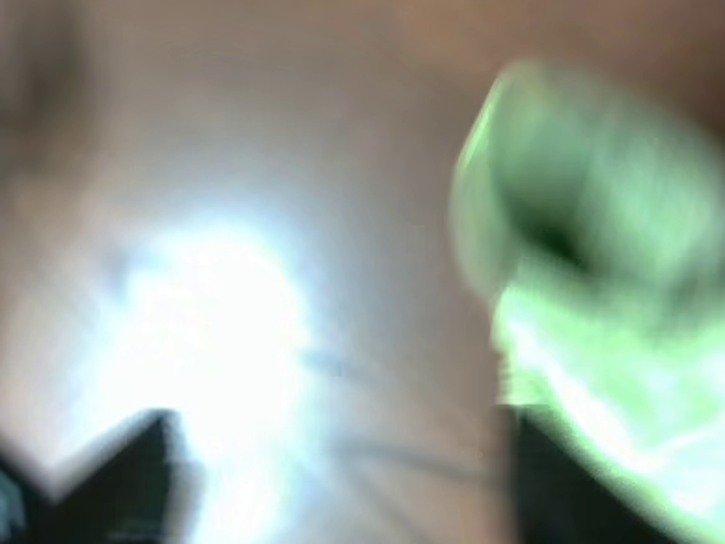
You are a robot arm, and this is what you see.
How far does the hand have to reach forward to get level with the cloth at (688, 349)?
186 mm
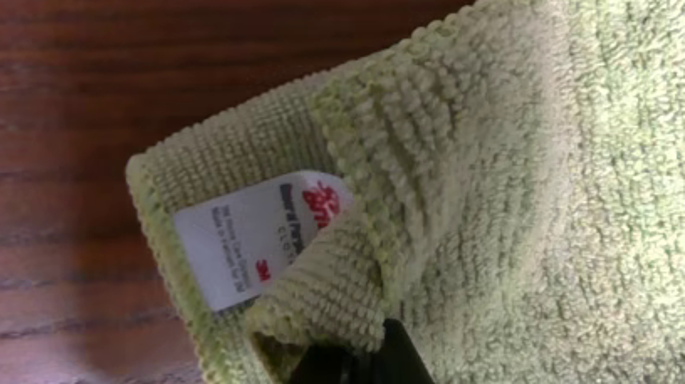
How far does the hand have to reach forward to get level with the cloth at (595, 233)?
28 mm
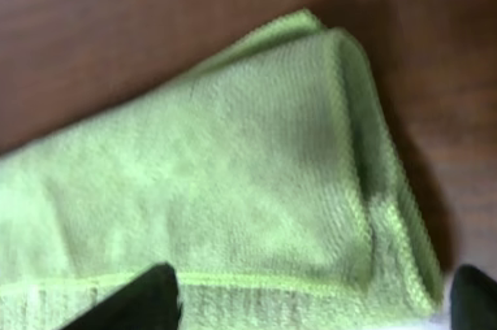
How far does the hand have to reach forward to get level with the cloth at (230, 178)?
55 mm
